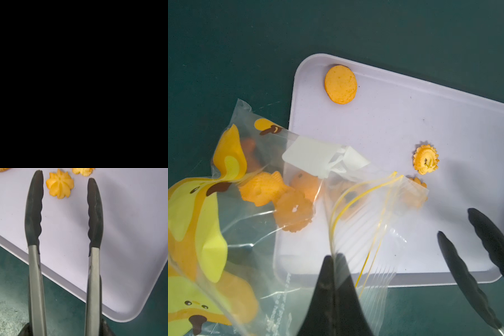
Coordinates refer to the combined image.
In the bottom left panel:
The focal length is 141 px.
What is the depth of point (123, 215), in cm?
23.1
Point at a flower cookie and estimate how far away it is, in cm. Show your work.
Pixel: (60, 185)
Edge pixels: (48, 178), (71, 189)
Span in the image = √((71 - 48)² + (189 - 178)²) = 25 px
Actual span ≈ 3.9 cm
Depth = focal length × actual span / span in the image = 141 × 3.9 / 25 = 22.0 cm
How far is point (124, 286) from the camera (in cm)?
22.0
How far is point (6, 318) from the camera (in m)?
0.21
